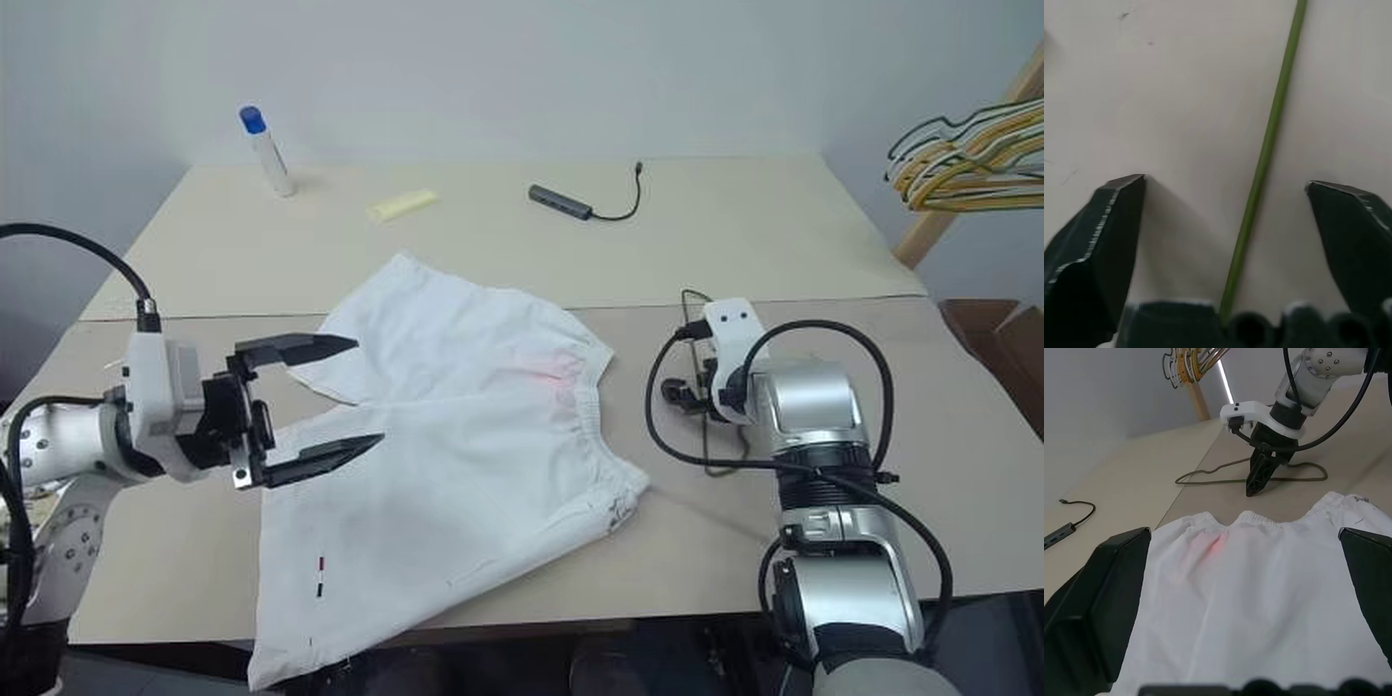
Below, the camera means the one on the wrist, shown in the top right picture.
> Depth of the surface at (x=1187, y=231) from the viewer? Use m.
Maybe 0.097 metres.
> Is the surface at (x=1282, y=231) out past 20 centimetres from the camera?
No
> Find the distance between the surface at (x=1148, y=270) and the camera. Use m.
Maybe 0.094 metres.
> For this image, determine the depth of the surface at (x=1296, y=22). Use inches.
Close to 4.6 inches.
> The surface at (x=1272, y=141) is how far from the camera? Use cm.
The camera is 10.6 centimetres from the surface at (x=1272, y=141).
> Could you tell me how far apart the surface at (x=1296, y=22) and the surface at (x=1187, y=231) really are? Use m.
Around 0.094 metres.
